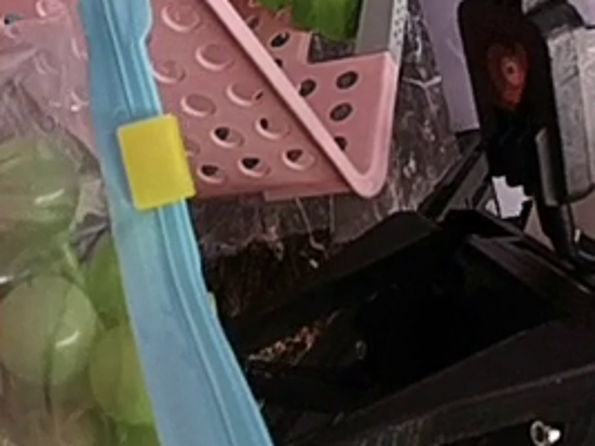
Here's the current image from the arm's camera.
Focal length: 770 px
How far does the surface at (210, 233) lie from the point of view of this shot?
~29.5 cm
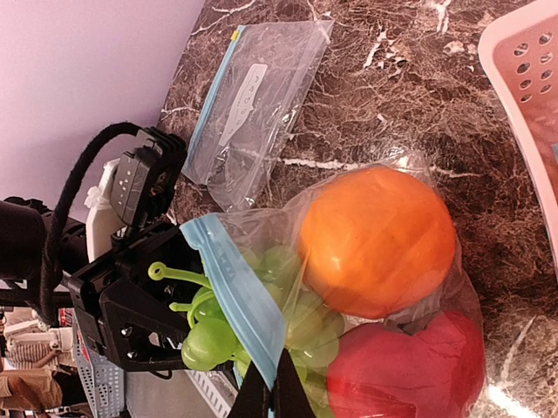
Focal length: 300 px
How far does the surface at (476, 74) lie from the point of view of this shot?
~15.9 cm
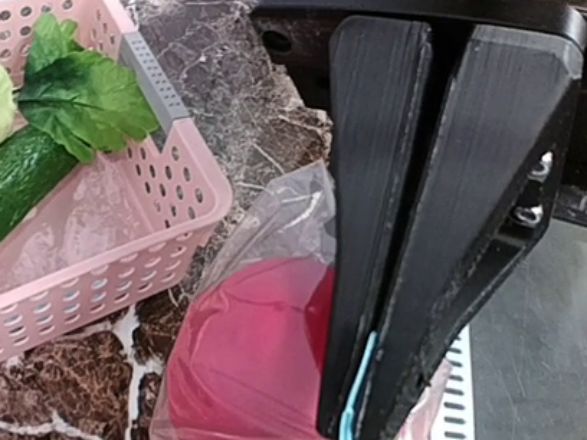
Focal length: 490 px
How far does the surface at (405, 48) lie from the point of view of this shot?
~8.5 cm
